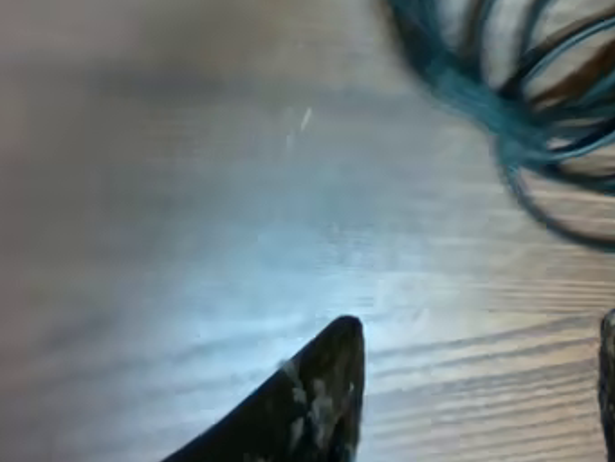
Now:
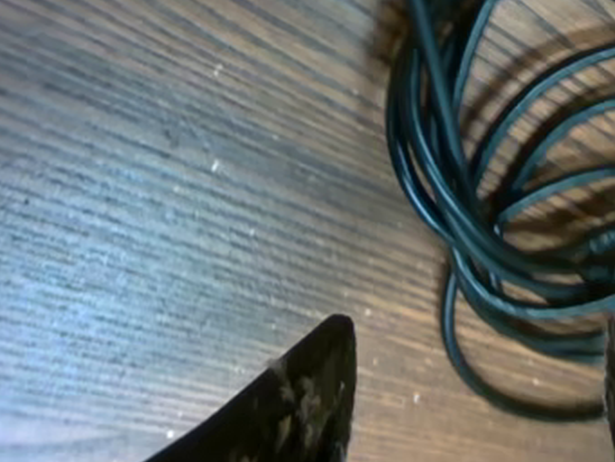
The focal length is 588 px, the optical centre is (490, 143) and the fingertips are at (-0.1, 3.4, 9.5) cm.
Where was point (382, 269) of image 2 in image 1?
[449, 159]
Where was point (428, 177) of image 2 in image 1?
[449, 80]
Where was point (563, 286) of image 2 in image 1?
[581, 127]
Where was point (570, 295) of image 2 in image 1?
[591, 133]
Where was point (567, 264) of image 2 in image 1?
[576, 110]
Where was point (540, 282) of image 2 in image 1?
[558, 127]
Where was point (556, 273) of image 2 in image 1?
[569, 118]
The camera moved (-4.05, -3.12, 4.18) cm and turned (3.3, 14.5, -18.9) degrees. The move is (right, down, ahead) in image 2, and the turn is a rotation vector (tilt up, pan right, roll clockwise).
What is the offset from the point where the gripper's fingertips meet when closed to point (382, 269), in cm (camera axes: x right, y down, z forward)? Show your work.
Same point in image 1: (449, 159)
Lens distortion: small
Corrected for the turn = (449, 159) rotated by (-3.3, -14.5, 18.9) degrees = (287, 154)
Disparity in y = 154 - 269 = -115 px
Pixels from centre = 154 - 143 = 11 px
Depth = (focal length · move down - pixels from centre · move ahead) / disparity = (588 · (-3.12) - 11 · 4.18) / (-115) = (-1834.56 - 45.98) / (-115) = -1880.54 / (-115) = 16.4 cm
Right of the camera = (x - centre x) · depth / focal length = (382 - 490) · 16.4 / 588 = -3.0 cm
Down from the camera = (y - centre y) · depth / focal length = (269 - 143) · 16.4 / 588 = 3.5 cm
From the fingertips = (right, down, depth) - fingertips = (-3.0, 3.5, 16.4) - (-0.1, 3.4, 9.5) = (-2.9, 0.1, 6.9) cm
Between the fingers? no
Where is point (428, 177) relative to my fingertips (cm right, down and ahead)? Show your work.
Same point in image 1: (449, 80)
Lens distortion: small
Corrected for the turn = (449, 80) rotated by (-3.3, -14.5, 18.9) degrees = (315, 76)
Disparity in x = 315 - 428 = -113 px
Pixels from centre = 315 - 490 = -175 px
Depth = (focal length · move right - pixels from centre · move ahead) / disparity = (588 · (-4.05) - (-175) · 4.18) / (-113) = (-2381.4 - (-731.5)) / (-113) = -1649.9 / (-113) = 14.6 cm
Right of the camera = (x - centre x) · depth / focal length = (428 - 490) · 14.6 / 588 = -1.5 cm
Down from the camera = (y - centre y) · depth / focal length = (177 - 143) · 14.6 / 588 = 0.8 cm
From the fingertips = (right, down, depth) - fingertips = (-1.5, 0.8, 14.6) - (-0.1, 3.4, 9.5) = (-1.4, -2.6, 5.1) cm
Between the fingers? no
